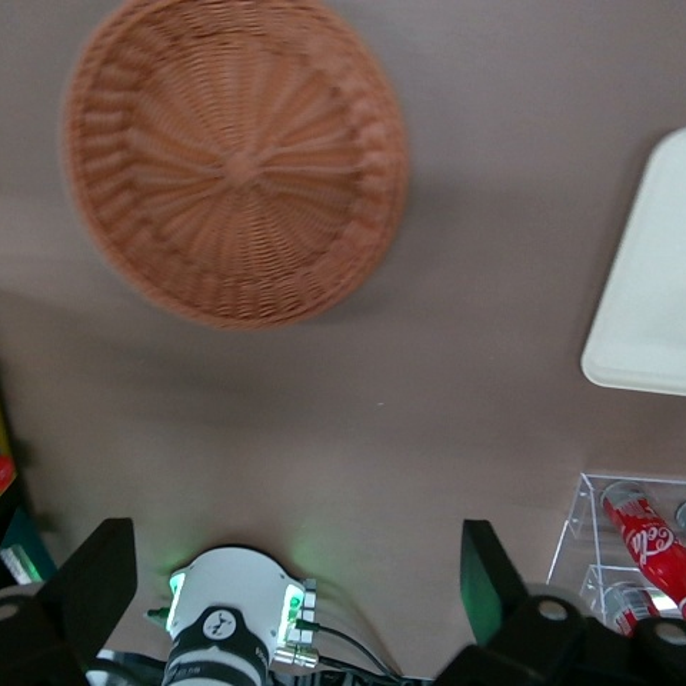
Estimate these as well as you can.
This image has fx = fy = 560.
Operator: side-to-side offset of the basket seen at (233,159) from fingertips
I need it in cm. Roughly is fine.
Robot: 9 cm to the left
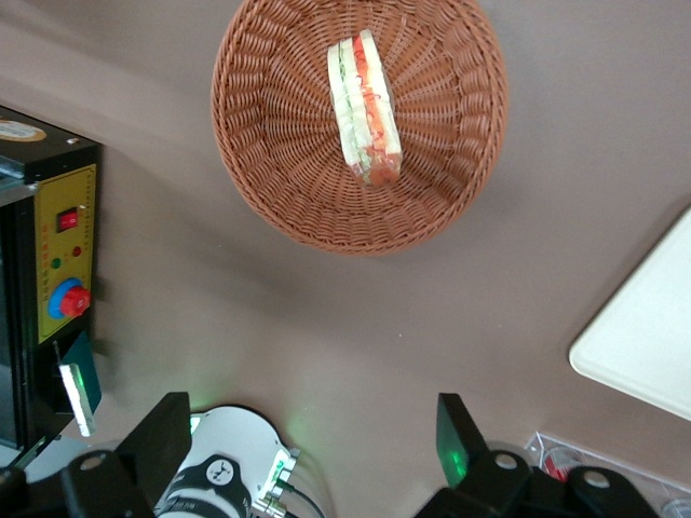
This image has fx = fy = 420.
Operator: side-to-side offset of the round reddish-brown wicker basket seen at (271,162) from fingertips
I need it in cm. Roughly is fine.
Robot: 8 cm to the left
